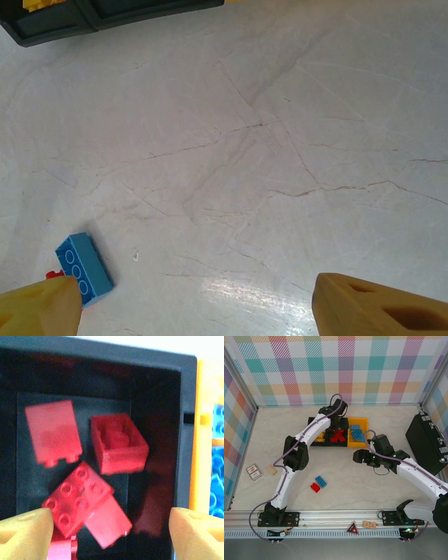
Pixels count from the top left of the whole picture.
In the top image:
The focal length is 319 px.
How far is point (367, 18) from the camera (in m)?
0.179
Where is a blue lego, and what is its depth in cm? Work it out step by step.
Location: (84, 269)
Opposite edges: (68, 236), (99, 297)
Apparent size = sqrt((99 - 68)^2 + (297 - 236)^2) = 68 px
Physical size ≈ 6.4 cm
Distance = focal length * physical size / apparent size = 319 * 6.4 / 68 = 30.0 cm
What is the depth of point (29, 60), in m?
0.376
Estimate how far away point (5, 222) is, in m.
0.418
